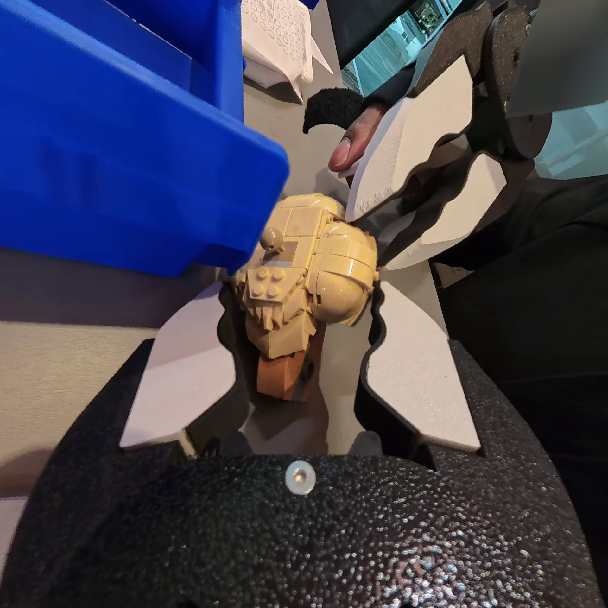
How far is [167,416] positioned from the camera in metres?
0.064

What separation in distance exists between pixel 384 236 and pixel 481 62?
9.3 centimetres

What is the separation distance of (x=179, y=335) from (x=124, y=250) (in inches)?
1.80

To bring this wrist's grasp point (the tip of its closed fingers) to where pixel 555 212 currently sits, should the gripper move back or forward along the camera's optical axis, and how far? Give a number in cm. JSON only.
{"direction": "forward", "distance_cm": 16.3}

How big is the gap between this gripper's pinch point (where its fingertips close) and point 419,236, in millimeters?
63

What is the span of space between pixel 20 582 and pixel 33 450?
7.0 centimetres

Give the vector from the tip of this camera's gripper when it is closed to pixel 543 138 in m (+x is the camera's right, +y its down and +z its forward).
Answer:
(0.141, -0.086, 0.007)

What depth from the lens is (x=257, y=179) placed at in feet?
0.227

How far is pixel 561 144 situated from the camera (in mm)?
2779

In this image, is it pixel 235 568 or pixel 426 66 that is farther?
pixel 426 66

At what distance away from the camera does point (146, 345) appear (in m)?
0.085

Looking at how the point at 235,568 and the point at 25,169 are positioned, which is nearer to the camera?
the point at 235,568

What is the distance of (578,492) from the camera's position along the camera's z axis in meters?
0.226

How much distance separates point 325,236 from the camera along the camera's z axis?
115 mm

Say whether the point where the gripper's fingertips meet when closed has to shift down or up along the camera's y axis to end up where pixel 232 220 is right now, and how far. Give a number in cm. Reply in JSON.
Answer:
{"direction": "up", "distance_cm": 1.7}

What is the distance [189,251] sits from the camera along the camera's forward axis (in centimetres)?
10.5

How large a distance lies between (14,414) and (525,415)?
0.374 m

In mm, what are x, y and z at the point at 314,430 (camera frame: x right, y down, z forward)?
(6, 79, 159)

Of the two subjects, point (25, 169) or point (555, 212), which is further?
point (555, 212)

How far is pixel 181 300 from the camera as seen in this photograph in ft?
0.446

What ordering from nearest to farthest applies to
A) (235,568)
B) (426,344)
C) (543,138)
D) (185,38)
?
(235,568) → (426,344) → (543,138) → (185,38)

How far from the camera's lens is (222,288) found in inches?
4.53

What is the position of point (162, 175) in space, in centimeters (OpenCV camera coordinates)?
(-3.7, -3.3, 6.7)

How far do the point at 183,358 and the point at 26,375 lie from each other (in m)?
0.066

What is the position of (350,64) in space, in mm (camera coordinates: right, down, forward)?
(512, -2631, 2798)

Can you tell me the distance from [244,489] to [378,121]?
0.164 m

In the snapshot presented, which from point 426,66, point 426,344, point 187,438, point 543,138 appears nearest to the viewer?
point 187,438
